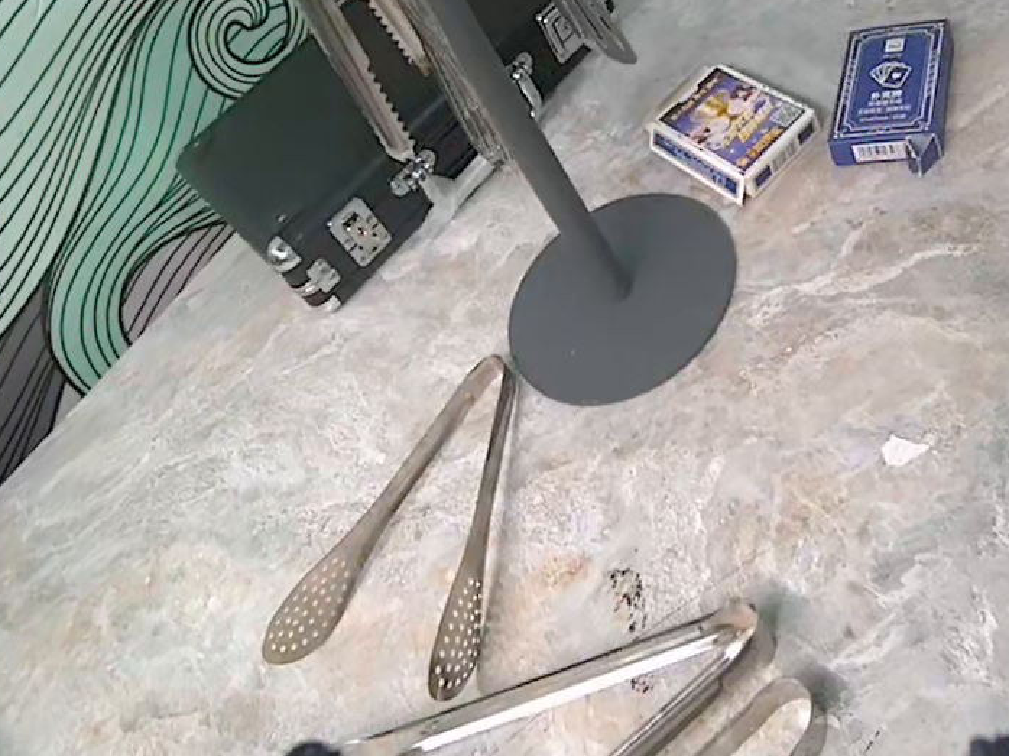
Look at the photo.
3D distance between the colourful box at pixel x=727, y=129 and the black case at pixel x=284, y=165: 32 cm
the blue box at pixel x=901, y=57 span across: 6 cm
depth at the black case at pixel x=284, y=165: 69 cm
